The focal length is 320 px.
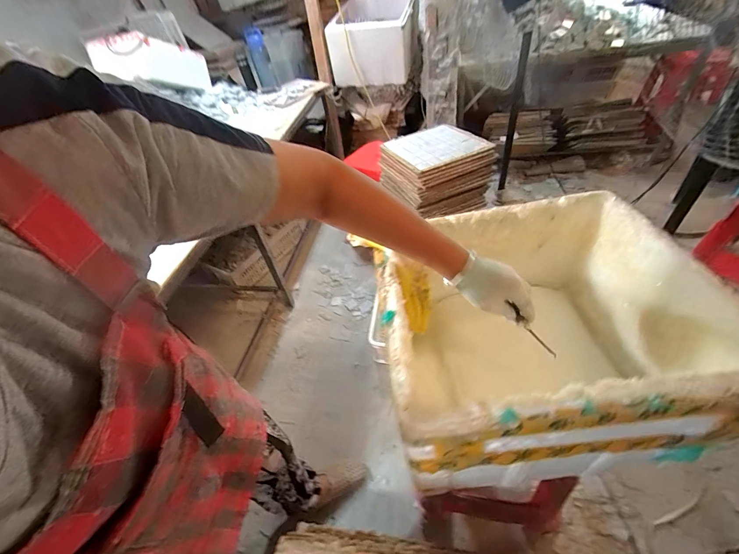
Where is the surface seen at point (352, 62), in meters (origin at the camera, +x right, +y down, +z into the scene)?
(-0.099, -1.262, 1.901)

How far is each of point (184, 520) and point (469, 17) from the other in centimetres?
242.5

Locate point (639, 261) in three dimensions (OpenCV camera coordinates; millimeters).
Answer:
(454, -27, 544)

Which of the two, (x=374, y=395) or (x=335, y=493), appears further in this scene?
(x=374, y=395)

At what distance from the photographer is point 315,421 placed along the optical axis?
1178 mm

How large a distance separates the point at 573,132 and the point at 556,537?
212.4cm

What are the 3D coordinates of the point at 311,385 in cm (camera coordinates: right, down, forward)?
(-23.0, 43.4, 129.0)

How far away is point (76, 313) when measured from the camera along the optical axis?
0.19 meters

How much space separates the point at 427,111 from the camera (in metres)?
2.08

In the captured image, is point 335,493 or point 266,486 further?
point 335,493

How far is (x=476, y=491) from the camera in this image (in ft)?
2.67

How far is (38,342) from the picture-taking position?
0.17 meters

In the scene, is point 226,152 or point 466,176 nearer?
point 226,152

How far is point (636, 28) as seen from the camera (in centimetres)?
176.2

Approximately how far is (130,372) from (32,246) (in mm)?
98

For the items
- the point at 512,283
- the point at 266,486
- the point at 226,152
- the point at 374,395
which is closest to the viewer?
the point at 226,152

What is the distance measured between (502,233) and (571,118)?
194.5 centimetres

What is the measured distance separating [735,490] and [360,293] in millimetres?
1390

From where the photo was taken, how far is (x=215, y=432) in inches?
18.66

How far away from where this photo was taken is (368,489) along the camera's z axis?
1.01 m

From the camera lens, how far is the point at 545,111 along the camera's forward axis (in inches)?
80.49

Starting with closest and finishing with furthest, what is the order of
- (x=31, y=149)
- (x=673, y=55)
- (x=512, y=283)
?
(x=31, y=149) < (x=512, y=283) < (x=673, y=55)

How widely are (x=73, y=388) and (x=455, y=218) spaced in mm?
576
